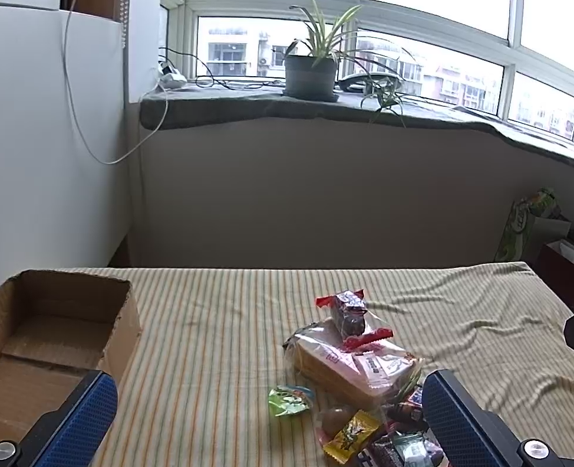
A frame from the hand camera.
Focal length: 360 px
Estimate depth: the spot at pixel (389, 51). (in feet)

4.8

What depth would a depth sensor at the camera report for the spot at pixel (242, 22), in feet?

4.5

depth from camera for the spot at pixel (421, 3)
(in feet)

4.5

